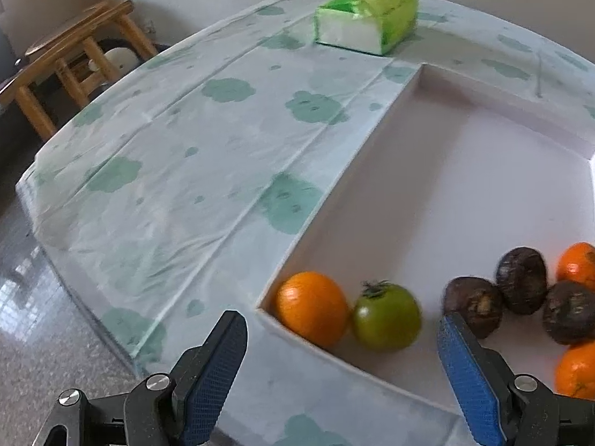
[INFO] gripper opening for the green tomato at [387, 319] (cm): 3
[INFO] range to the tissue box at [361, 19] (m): 0.33
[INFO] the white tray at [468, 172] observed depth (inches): 10
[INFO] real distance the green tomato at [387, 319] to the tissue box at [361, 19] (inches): 13
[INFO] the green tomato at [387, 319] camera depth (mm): 150
